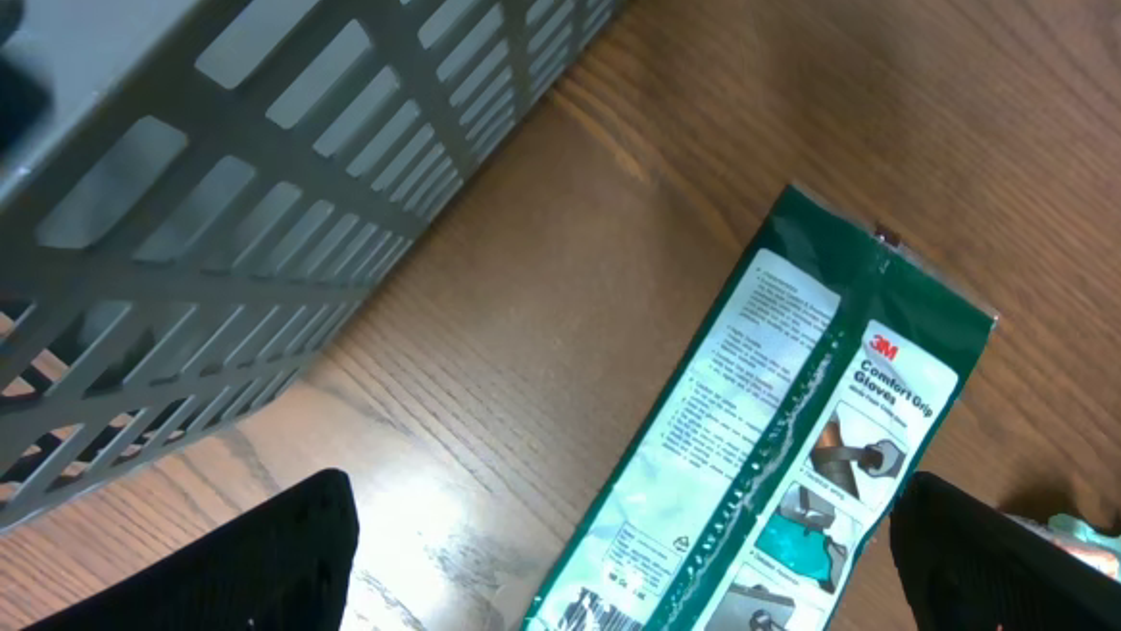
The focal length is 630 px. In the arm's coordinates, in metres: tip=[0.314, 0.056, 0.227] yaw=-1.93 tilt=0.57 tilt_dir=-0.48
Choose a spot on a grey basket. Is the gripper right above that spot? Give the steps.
Grey basket: pixel (220, 206)
Spot straight below the gripper: (581, 399)
Error right in the picture ≈ -0.079 m
Error up in the picture ≈ 0.052 m
Picture right, in the arm's axes = (cos(yaw), sin(yaw)) = (cos(-1.93), sin(-1.93)) = (-0.352, -0.936)
Picture up, in the arm's axes = (-sin(yaw), cos(yaw)) = (0.936, -0.352)
Move = error right × picture right + error up × picture up = -0.079 × (-0.352, -0.936) + 0.052 × (0.936, -0.352) = (0.076, 0.056) m
Goal = tip + move = (0.314, 0.056) + (0.076, 0.056) = (0.390, 0.112) m
Length of the move = √(0.076² + 0.056²) = 0.094 m
Lined up (within 0.02 m)? 0.094 ≥ 0.02, so no
